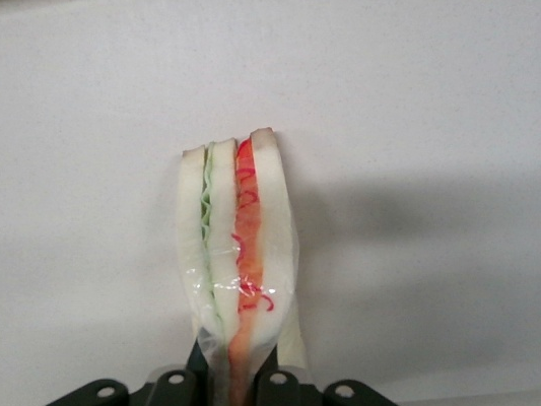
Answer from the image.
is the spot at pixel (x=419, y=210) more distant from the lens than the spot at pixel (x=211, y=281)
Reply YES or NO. YES
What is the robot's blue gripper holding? The gripper is black, not blue.
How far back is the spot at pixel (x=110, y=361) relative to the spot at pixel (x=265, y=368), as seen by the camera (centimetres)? approx. 10.2 centimetres
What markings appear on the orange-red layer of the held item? Bright red squiggly lines.
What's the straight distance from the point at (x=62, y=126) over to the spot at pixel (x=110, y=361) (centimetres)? approx. 13.6 centimetres
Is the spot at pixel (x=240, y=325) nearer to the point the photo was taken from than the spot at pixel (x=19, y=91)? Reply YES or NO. YES
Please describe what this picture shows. A black gripper holds a sandwich in clear wrapping, with white bread and green and orange-red layers, against a plain, pale surface.
